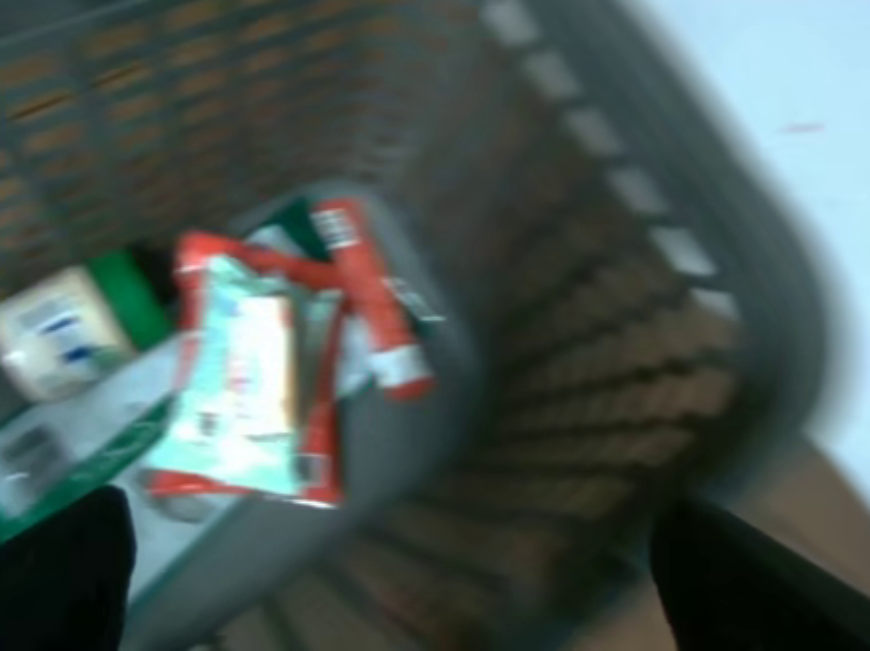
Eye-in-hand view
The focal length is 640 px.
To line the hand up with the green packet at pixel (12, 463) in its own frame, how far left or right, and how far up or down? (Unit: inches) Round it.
Aligning the claw with the green packet at pixel (12, 463) in the gripper's own frame takes 9 in to the left and 7 in down.

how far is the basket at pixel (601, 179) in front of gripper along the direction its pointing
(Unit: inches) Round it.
About 9 in along the axis.

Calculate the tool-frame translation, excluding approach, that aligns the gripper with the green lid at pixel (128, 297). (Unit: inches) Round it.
The in-plane displacement from the gripper axis to the green lid at pixel (128, 297) amounts to 6 in to the left and 4 in down.

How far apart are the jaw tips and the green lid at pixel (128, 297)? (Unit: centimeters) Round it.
The green lid at pixel (128, 297) is 31 cm away.

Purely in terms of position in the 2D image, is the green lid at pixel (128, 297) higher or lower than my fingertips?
The green lid at pixel (128, 297) is higher in the 2D image.

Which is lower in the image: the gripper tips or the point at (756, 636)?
In the image, the point at (756, 636) appears lower than the gripper tips.

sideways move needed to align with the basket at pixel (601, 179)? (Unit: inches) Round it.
4 in to the right.

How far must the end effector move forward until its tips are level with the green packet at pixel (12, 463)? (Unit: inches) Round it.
Close to 9 in.

